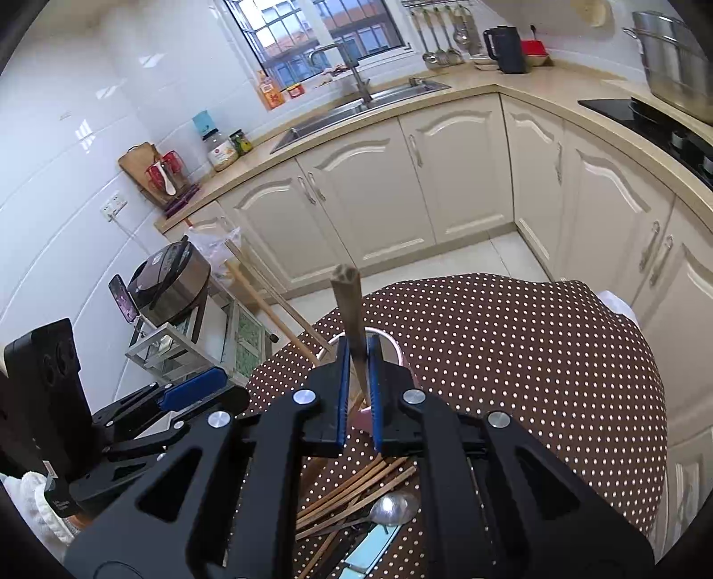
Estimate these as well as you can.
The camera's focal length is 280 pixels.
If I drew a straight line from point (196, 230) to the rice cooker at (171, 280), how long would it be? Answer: 53 cm
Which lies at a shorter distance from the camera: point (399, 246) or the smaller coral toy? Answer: Not visible
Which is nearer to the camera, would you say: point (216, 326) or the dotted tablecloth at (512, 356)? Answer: The dotted tablecloth at (512, 356)
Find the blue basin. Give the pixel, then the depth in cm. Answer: No blue basin in this image
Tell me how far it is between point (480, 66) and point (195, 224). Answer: 165 cm
